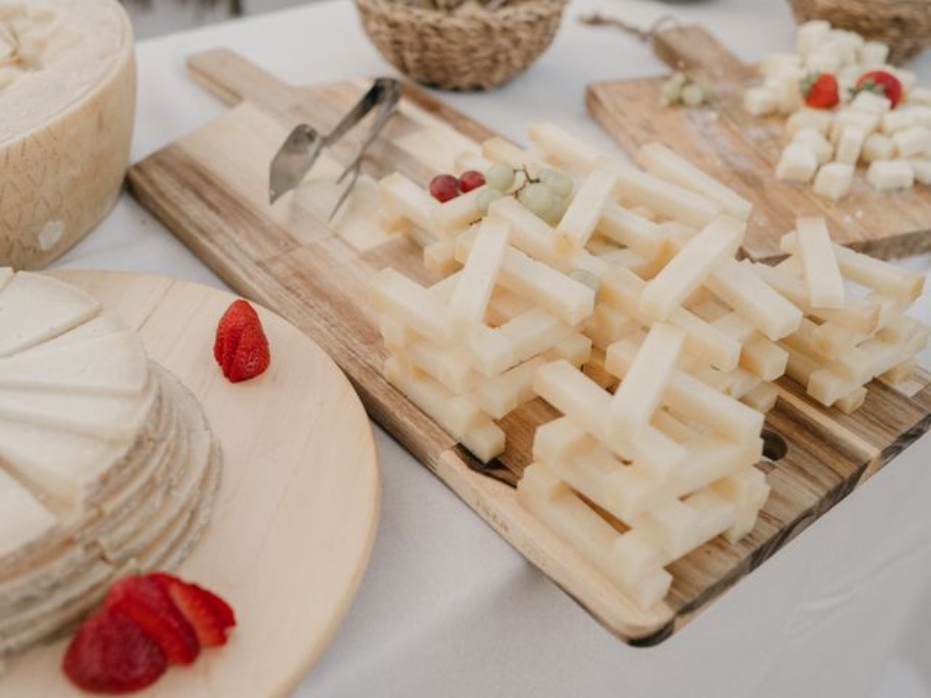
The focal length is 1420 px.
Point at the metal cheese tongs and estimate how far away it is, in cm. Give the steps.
Pixel: (316, 143)
Edges: (268, 192), (400, 89)
Size in the image = sqrt((400 - 268)**2 + (192 - 89)**2) = 167 px
True size ~ 12.6 cm
Distance from the camera = focal length * true size / size in the image = 1420 * 12.6 / 167 = 107.1 cm
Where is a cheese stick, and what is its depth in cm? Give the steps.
Pixel: (691, 266)
Edges: (645, 311), (738, 221)
Size in the image = sqrt((738 - 645)**2 + (311 - 221)**2) = 129 px
True size ~ 7.4 cm
Distance from the camera = focal length * true size / size in the image = 1420 * 7.4 / 129 = 81.5 cm
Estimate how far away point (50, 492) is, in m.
0.70
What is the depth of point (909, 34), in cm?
127.6
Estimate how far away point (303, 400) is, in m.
0.84
